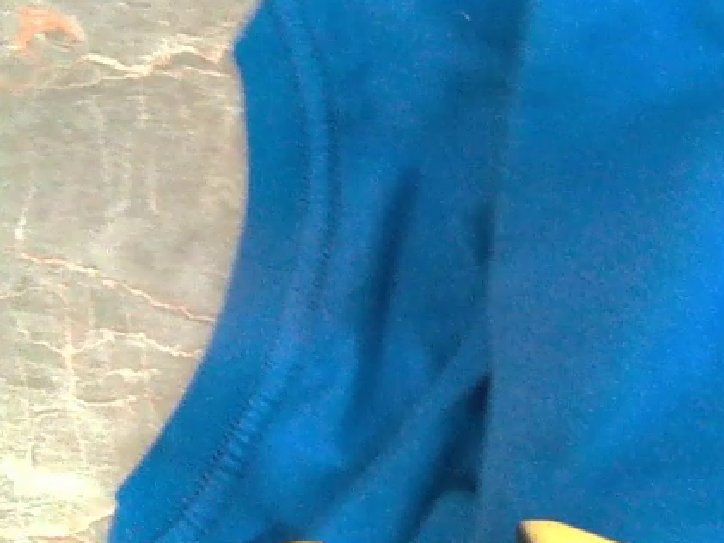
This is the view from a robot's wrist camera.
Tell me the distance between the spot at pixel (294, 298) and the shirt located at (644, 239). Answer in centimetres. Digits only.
8.4
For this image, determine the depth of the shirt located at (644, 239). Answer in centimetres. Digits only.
13.9
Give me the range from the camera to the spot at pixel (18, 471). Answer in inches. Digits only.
7.7
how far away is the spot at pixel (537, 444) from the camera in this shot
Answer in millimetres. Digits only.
137
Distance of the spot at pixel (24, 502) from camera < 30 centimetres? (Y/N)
Y
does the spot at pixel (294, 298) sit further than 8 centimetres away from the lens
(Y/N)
Y
